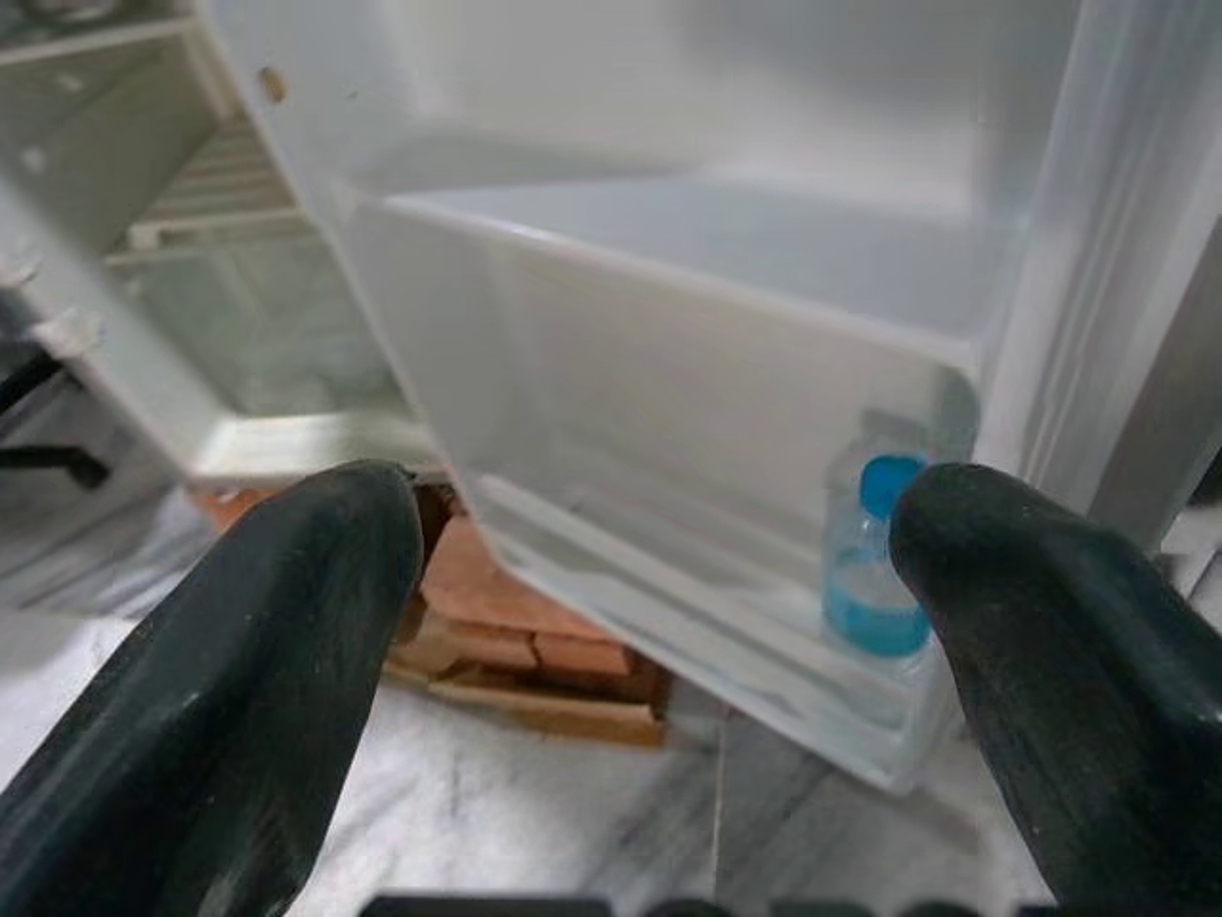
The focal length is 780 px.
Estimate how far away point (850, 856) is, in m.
0.69
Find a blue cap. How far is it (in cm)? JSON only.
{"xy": [888, 472], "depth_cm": 34.9}
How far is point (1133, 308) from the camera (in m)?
0.23
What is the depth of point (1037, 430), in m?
0.24
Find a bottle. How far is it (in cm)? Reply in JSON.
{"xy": [871, 610], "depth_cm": 38.5}
